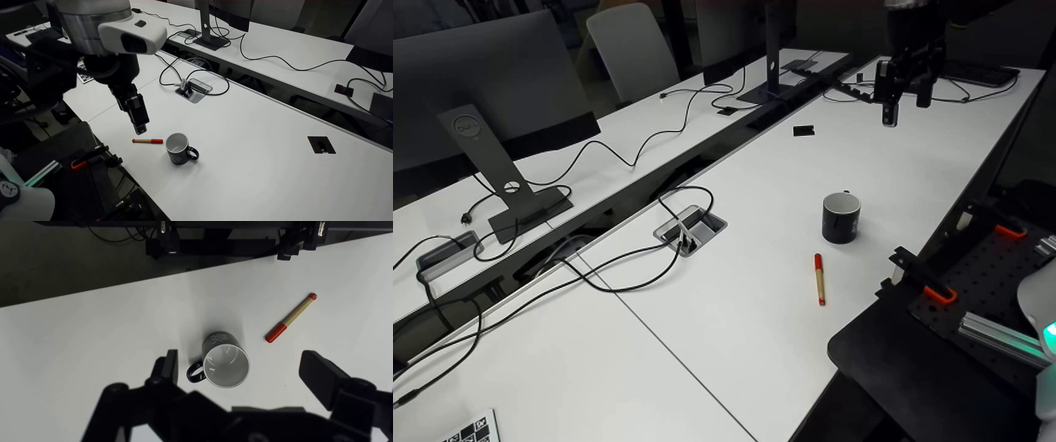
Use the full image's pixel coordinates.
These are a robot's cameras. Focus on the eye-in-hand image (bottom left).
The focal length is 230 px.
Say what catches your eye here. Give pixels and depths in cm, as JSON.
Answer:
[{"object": "cup", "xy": [226, 364], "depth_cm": 50.1}]

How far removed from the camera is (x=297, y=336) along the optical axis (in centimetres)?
48.7

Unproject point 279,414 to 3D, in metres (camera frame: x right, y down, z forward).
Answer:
(0.036, 0.035, 0.096)

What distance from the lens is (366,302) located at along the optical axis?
46.8 centimetres

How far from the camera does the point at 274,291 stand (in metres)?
0.47

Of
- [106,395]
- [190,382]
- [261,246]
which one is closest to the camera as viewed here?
[106,395]

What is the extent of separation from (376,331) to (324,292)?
143mm

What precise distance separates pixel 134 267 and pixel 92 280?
0.25m

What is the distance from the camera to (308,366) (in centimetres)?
15.1

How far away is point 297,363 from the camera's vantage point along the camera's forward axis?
19.58 inches

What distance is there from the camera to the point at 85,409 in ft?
1.78

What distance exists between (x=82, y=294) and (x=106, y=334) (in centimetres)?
10.0

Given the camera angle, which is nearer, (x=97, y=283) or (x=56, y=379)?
(x=56, y=379)

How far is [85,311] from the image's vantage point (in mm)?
497

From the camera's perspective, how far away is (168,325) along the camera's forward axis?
1.620 ft

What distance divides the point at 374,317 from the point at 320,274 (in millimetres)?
149

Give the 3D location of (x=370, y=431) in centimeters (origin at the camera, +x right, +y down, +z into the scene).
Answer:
(6.1, 3.5, 7.9)
